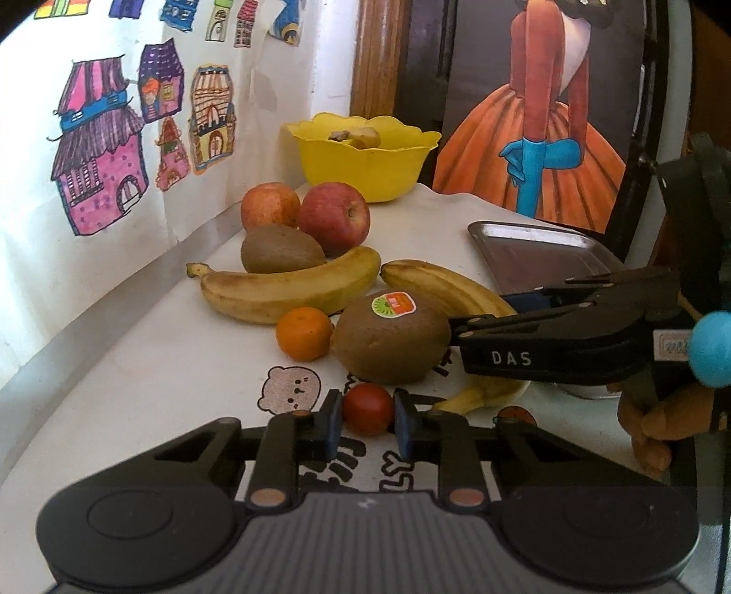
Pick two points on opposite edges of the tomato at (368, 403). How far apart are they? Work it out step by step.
Physical size ≈ 2.6 cm
Edges: (368, 382), (368, 436)
Size in the image = 436 - 382 = 54 px
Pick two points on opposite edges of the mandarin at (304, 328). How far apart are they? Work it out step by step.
Physical size ≈ 3.3 cm
Edges: (304, 307), (304, 362)
Size in the image = 362 - 307 = 55 px
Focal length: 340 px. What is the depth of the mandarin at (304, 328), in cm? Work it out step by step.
Depth = focal length * physical size / size in the image = 340 * 3.3 / 55 = 20.4 cm
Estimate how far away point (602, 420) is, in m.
0.178
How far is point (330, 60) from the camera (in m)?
0.463
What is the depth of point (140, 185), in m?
0.187
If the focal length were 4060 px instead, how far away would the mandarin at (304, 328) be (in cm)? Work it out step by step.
Depth = focal length * physical size / size in the image = 4060 * 3.3 / 55 = 243.6 cm
